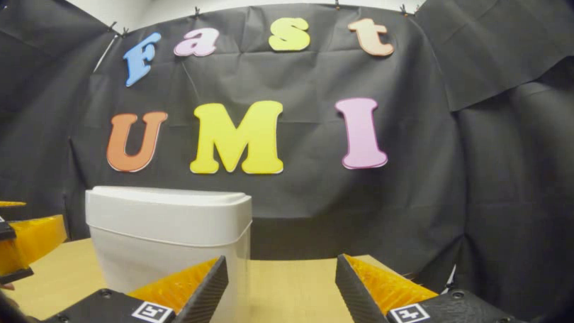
How far away from the viewer does the desk near x=290, y=316 sit?
=> 36.1 cm
What is the distance between the camera and pixel x=353, y=140?
=> 74.5 cm
Say which is more distant from the camera: pixel x=212, y=69 or pixel x=263, y=244.
=> pixel x=212, y=69
Which has more distance from the camera: pixel x=147, y=36 or pixel x=290, y=139?
=> pixel x=147, y=36
